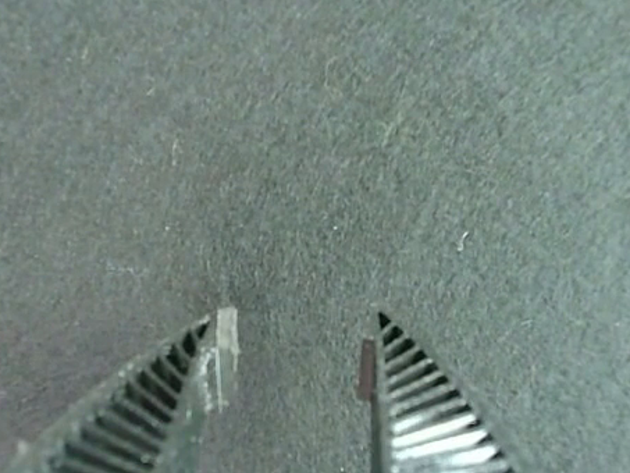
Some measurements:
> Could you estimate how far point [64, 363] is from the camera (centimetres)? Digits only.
15.3
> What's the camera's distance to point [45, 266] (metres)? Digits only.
0.157
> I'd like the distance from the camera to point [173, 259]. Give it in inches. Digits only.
6.2
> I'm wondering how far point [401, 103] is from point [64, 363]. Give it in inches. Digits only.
4.2
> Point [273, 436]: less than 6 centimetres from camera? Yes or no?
no
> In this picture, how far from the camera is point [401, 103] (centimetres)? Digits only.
16.3
